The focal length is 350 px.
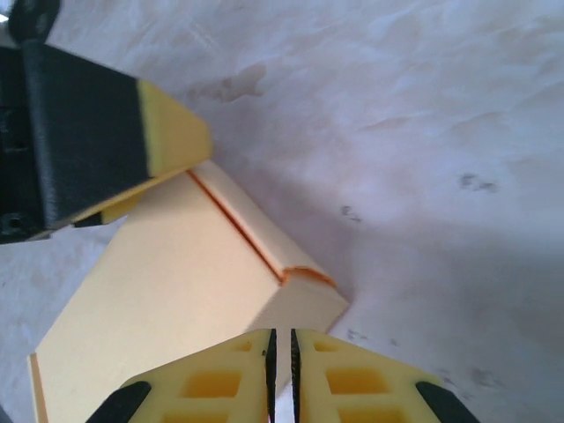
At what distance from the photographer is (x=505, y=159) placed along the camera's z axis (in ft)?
0.434

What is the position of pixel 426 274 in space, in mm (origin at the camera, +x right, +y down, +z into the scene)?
(57, 23, 135)

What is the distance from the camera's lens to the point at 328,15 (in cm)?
21.0

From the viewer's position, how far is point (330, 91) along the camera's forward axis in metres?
0.191

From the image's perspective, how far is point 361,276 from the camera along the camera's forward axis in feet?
0.489

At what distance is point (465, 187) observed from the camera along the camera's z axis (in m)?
0.137

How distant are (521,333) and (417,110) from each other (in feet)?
0.327

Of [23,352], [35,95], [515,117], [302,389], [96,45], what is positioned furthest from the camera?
[96,45]

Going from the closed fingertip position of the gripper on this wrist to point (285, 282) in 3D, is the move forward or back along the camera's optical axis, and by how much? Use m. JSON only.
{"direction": "forward", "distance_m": 0.027}

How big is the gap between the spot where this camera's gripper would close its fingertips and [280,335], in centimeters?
3.9

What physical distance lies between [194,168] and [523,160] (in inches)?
5.40

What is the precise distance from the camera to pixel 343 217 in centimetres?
16.3

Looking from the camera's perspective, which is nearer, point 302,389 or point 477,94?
point 302,389

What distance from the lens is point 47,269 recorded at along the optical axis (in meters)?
0.306

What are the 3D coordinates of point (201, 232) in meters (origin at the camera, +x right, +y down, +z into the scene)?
(-0.034, 0.007, 0.147)

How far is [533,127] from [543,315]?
0.227 feet

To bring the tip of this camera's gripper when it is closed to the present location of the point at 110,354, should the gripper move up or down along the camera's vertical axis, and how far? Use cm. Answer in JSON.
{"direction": "down", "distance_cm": 2.8}

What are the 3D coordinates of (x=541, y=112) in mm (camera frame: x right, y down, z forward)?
(99, -39, 130)

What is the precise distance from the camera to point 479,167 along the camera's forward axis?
136 millimetres

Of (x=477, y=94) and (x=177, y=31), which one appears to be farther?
(x=177, y=31)

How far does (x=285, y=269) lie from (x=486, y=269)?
0.073 meters

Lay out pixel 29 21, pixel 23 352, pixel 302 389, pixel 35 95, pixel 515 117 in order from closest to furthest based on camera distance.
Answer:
pixel 302 389 → pixel 35 95 → pixel 515 117 → pixel 29 21 → pixel 23 352

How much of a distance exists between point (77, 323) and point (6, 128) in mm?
111

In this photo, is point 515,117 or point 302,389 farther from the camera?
point 515,117

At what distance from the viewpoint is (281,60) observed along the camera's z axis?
221 mm

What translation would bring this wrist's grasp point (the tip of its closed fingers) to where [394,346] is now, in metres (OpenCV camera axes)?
(0.043, 0.016, 0.040)

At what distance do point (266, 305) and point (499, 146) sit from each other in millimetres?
109
